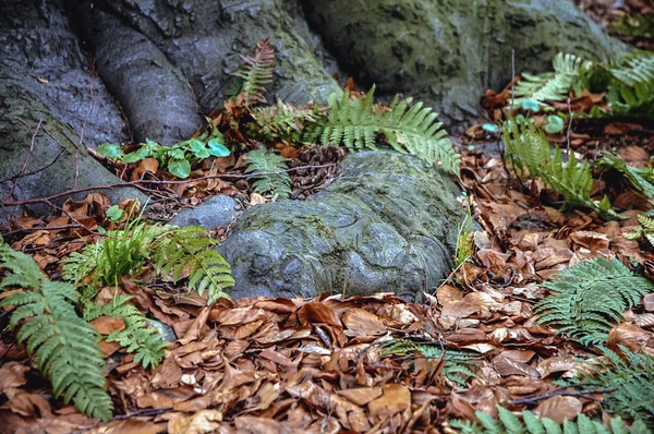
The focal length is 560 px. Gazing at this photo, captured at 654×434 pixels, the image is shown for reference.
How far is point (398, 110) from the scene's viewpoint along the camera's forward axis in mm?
3961

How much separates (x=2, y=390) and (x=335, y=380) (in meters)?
1.28

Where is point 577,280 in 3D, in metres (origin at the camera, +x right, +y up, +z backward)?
(1.34, -0.34, -3.00)

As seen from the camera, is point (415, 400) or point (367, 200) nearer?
point (415, 400)

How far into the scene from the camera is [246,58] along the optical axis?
4.10 meters

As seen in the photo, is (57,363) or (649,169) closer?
(57,363)

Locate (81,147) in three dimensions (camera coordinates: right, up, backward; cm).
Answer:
(-153, 43, -347)

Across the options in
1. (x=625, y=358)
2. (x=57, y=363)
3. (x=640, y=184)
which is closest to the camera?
(x=57, y=363)

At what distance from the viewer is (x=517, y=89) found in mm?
5270

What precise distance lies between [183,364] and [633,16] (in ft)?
23.8

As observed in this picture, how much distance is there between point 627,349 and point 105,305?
88.7 inches

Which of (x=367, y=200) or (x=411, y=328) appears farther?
(x=367, y=200)

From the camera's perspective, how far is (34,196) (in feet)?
10.6

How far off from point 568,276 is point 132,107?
10.1ft

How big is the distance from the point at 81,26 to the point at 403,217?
280 centimetres

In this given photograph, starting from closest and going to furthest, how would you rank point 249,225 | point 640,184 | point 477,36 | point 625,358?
1. point 625,358
2. point 249,225
3. point 640,184
4. point 477,36

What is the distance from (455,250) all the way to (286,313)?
1.23 meters

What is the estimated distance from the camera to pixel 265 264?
9.02 feet

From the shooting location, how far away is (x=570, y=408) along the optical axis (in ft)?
7.06

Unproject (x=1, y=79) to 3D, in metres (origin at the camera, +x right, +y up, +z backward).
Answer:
(-2.03, 0.86, -3.49)

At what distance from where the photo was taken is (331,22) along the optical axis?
4992mm

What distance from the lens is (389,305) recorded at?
111 inches

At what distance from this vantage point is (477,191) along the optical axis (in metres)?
4.15
